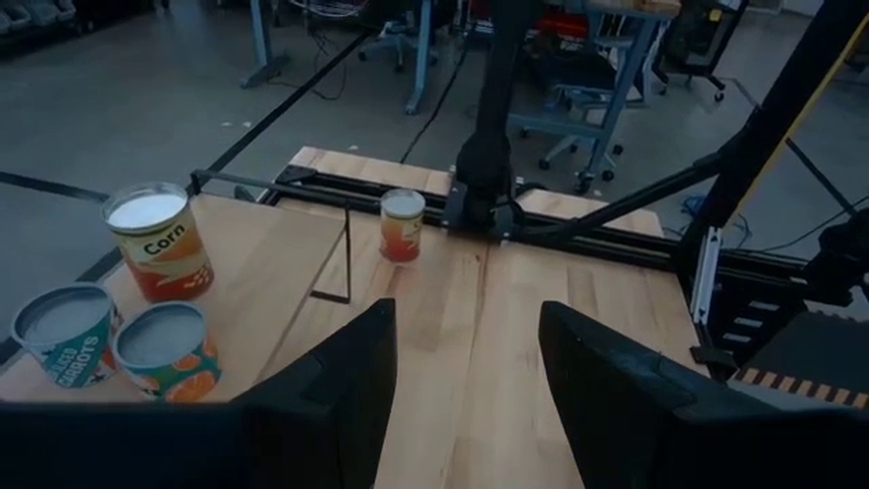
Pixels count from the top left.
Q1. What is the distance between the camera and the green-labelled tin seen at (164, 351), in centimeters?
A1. 33 cm, roughly.

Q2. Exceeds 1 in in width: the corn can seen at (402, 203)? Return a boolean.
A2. true

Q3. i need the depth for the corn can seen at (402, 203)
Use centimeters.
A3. 69 cm or so.

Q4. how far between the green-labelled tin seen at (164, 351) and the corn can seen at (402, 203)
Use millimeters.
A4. About 415 mm, straight-line.

